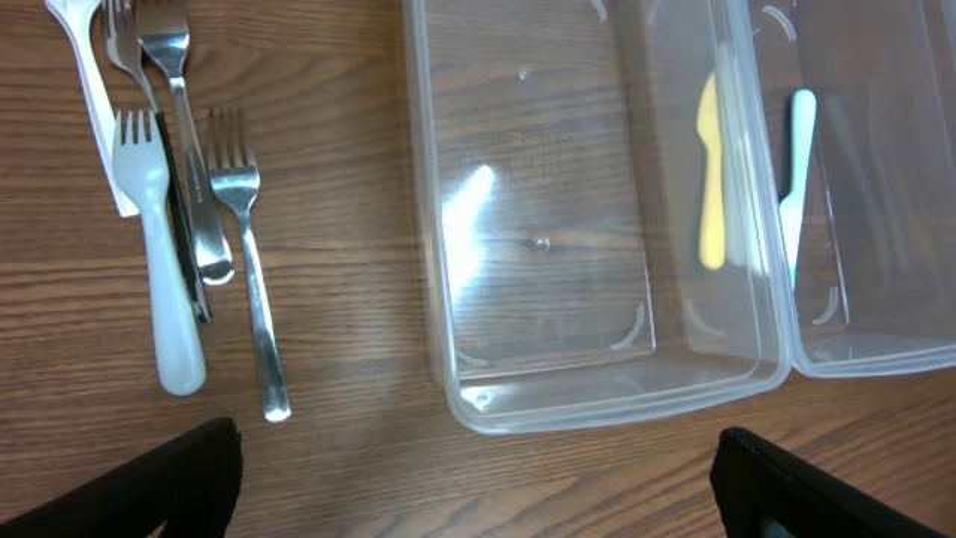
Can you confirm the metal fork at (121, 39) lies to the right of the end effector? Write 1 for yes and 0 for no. 0
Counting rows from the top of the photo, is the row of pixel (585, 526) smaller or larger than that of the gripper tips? The row number is larger for pixel (585, 526).
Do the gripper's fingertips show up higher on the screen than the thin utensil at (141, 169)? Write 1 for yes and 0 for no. 0.
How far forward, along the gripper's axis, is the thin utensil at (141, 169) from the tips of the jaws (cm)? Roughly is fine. Estimated 18 centimeters.
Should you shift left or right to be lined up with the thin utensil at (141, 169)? Should be left.
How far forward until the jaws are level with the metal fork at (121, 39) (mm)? 226 millimeters along the approach axis.
